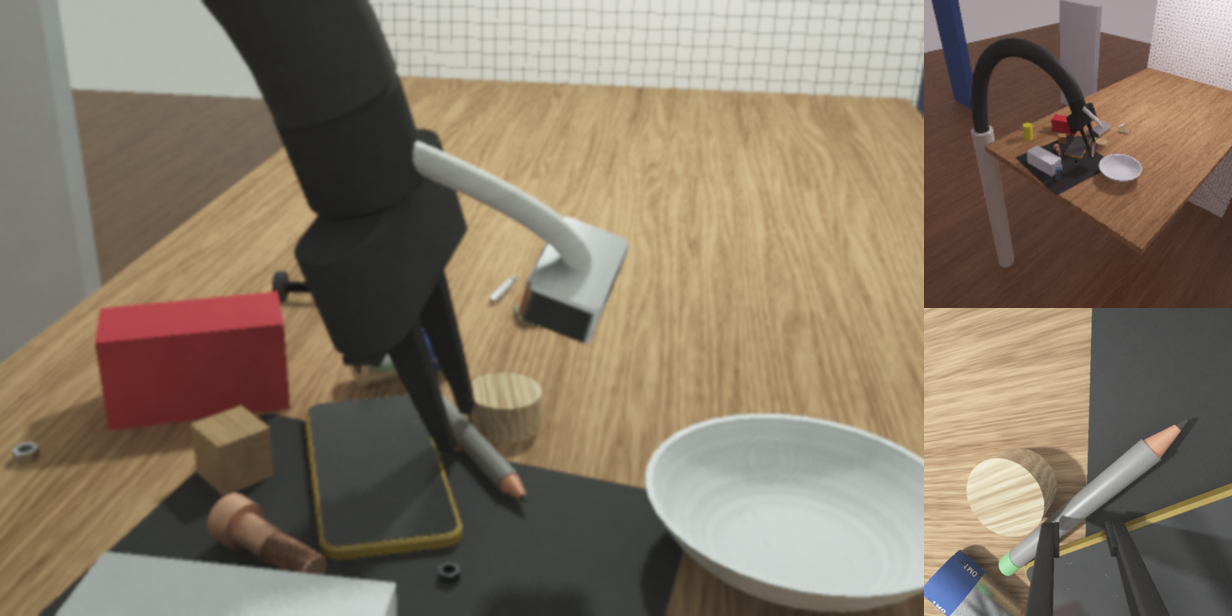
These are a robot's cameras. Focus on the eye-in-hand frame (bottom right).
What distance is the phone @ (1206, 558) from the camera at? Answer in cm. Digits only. 11.2
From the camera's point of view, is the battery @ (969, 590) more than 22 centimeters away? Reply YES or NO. NO
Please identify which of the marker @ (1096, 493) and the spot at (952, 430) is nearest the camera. marker @ (1096, 493)
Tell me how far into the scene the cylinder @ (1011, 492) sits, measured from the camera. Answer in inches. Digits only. 4.2
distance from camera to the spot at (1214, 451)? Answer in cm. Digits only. 10.5
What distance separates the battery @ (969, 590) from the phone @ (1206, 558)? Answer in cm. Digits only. 14.0
